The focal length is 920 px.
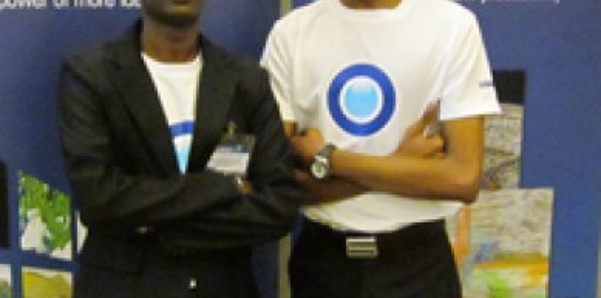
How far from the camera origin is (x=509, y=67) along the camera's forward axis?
102 inches

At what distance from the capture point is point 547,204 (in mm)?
2732

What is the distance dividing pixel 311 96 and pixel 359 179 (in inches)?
9.3

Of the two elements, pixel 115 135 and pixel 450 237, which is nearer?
pixel 115 135

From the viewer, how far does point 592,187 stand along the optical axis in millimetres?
2748

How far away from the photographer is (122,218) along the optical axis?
1835mm

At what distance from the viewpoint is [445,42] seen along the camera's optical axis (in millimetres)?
2063

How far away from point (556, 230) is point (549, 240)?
0.04 m

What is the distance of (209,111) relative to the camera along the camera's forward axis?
1.97 meters

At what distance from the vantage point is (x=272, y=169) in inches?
77.0

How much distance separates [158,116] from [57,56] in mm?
448

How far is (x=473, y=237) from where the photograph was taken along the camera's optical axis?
2722 mm

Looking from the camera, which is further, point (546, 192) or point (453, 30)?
point (546, 192)

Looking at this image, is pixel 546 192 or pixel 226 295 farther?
pixel 546 192

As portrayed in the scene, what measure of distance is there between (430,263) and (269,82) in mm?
557

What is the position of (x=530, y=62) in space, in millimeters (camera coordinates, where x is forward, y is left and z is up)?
(2607, -648, 245)

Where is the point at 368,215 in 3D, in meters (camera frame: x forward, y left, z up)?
(2.11, -0.15, -0.15)

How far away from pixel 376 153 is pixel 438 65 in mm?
243

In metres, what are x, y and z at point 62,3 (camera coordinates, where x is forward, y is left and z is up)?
(2.20, 0.58, 0.35)

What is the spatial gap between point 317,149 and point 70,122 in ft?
1.78

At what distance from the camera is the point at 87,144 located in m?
1.86
